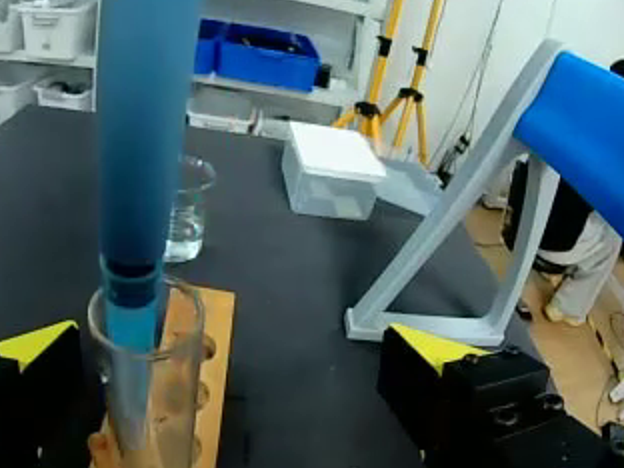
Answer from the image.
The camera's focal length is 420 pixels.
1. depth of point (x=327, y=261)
17.2 inches
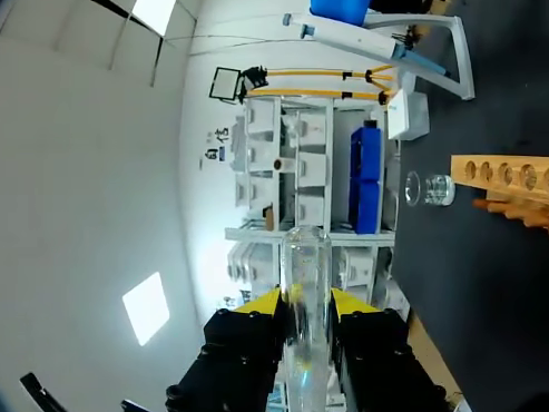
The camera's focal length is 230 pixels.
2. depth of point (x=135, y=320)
69.2 inches
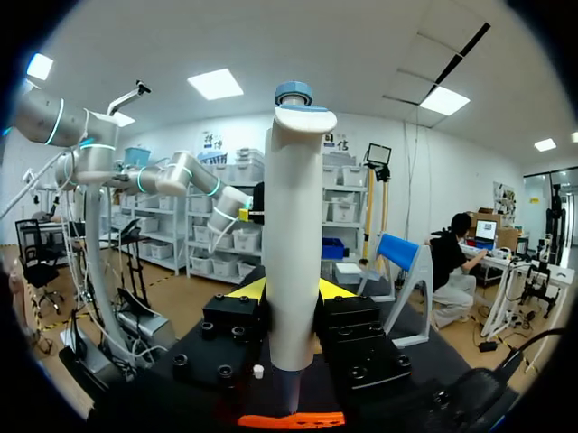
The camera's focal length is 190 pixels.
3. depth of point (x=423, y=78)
54.5 inches
